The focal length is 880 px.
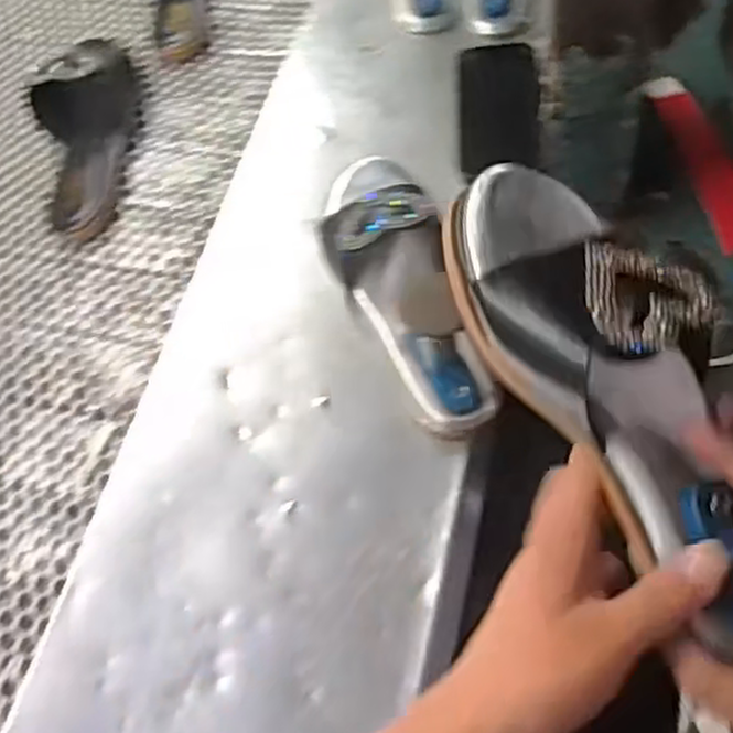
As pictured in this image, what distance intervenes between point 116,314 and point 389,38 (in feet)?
1.170

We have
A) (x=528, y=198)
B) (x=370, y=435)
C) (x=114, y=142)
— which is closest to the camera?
(x=528, y=198)

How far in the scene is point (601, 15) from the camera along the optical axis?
52.8cm

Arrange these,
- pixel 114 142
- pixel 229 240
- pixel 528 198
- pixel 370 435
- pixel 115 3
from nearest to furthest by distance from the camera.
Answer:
pixel 528 198
pixel 370 435
pixel 229 240
pixel 114 142
pixel 115 3

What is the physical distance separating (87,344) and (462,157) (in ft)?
1.123

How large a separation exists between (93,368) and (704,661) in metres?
0.523

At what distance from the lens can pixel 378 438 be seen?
0.625 meters

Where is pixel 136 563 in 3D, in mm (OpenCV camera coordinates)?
(-149, 128, 596)

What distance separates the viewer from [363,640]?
55.8cm

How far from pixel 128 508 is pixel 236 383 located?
0.375ft

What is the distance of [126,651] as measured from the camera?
0.574m

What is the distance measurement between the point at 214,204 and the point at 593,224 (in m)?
0.430

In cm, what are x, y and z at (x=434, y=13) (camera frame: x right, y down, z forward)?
(6.5, -33.0, 79.9)

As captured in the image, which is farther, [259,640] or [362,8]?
[362,8]

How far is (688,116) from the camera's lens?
73.7 cm

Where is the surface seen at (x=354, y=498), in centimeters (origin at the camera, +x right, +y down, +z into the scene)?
(-0.7, 8.8, 60.6)

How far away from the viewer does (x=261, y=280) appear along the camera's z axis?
0.696 metres

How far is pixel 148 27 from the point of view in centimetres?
91.6

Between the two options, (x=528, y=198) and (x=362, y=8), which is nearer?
(x=528, y=198)

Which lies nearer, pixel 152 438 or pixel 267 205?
pixel 152 438

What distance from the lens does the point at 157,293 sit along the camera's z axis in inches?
29.23

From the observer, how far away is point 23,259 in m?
0.785

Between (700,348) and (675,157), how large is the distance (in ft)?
1.234
